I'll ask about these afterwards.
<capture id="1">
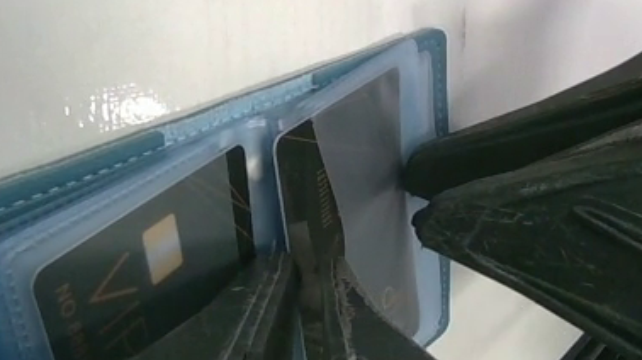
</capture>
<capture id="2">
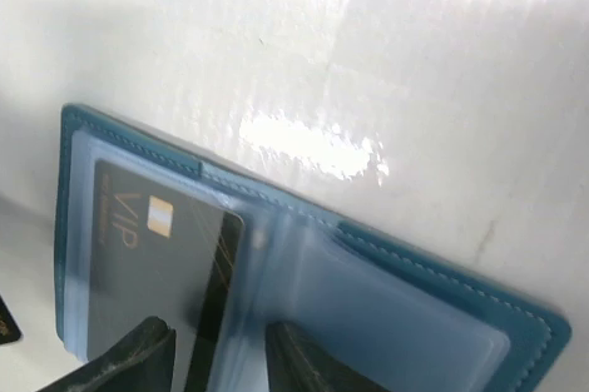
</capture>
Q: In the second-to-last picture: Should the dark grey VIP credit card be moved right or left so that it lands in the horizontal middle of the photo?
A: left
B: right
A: B
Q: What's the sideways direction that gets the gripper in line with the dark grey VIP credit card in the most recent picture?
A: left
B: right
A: A
